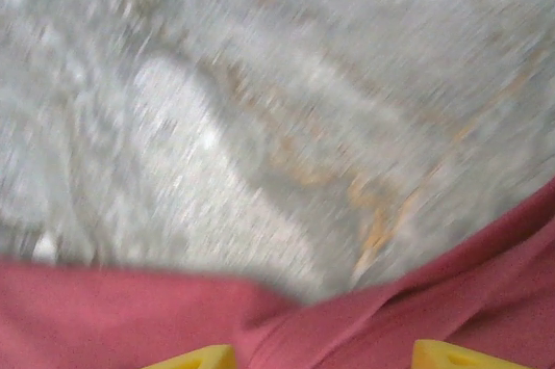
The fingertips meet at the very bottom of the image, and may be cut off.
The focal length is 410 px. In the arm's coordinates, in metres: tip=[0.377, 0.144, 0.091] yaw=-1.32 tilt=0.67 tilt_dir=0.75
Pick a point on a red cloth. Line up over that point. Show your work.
Red cloth: pixel (546, 291)
Going straight down, the gripper lands at: (389, 320)
Gap right in the picture ≈ 0.057 m
Gap up in the picture ≈ 0.011 m
Picture right, in the arm's axes = (cos(yaw), sin(yaw)) = (cos(-1.32), sin(-1.32)) = (0.248, -0.969)
Picture up, in the arm's axes = (-sin(yaw), cos(yaw)) = (0.969, 0.248)
Move = gap right × picture right + gap up × picture up = 0.057 × (0.248, -0.969) + 0.011 × (0.969, 0.248) = (0.025, -0.053) m
New position = tip + move = (0.377, 0.144) + (0.025, -0.053) = (0.402, 0.091) m
Length of the move = √(0.025² + (-0.053)²) = 0.059 m
Lined up to begin with (within 0.02 m)? 0.059 ≥ 0.02, so no
